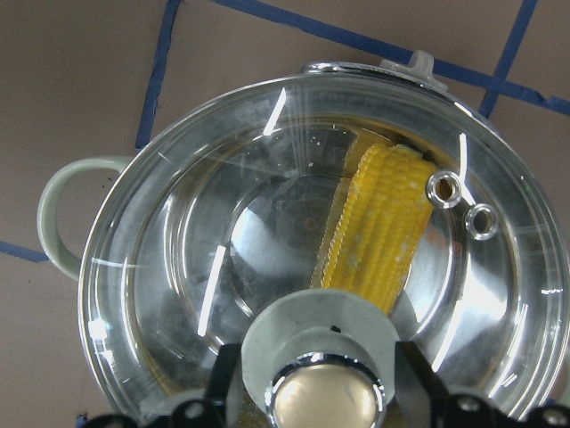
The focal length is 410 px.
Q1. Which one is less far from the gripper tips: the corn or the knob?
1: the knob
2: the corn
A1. 1

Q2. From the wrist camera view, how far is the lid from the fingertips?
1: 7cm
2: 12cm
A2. 2

